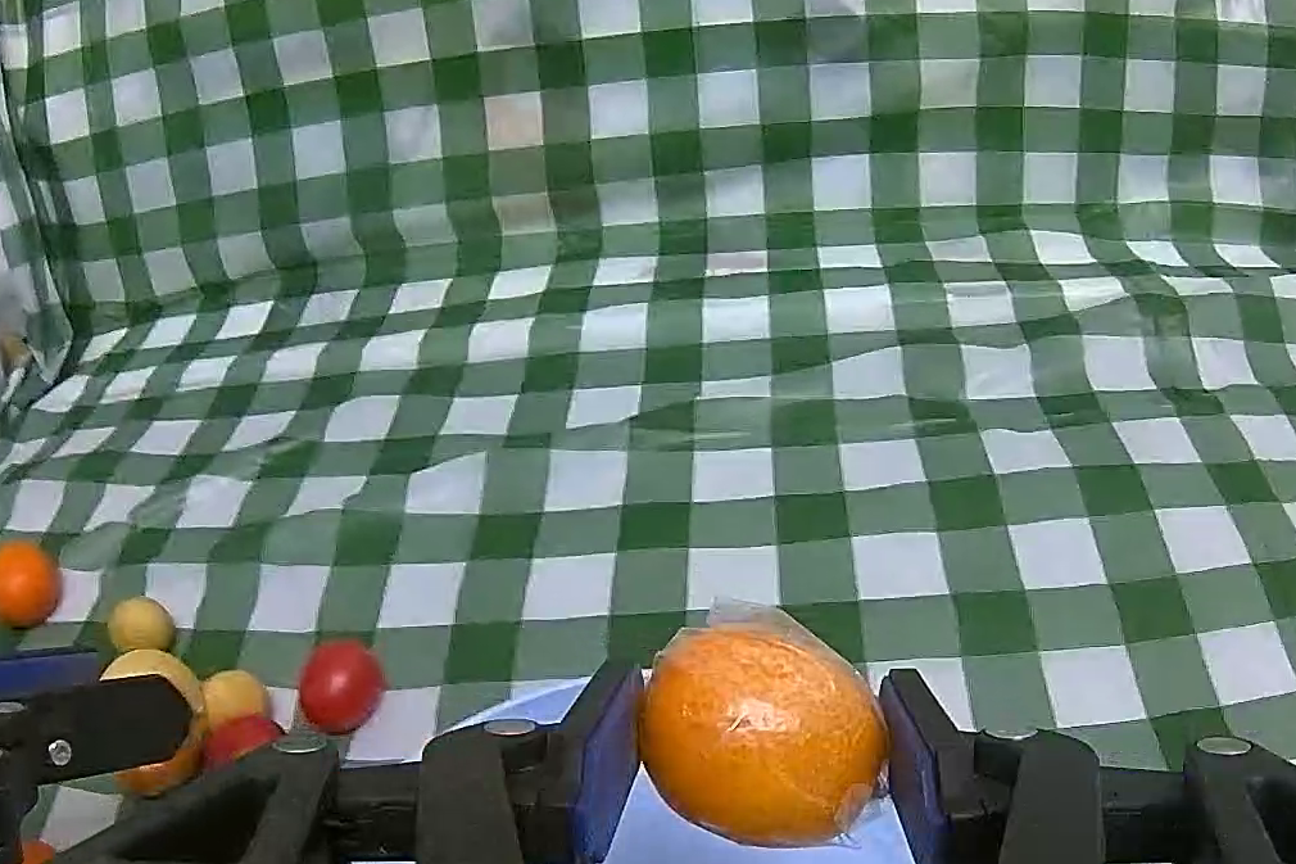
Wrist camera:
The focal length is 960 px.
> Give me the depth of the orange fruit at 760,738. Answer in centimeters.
12.2 cm
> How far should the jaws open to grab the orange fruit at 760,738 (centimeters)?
3.4 cm
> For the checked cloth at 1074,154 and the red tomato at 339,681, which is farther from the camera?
the checked cloth
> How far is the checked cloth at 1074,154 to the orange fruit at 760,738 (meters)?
0.500 m
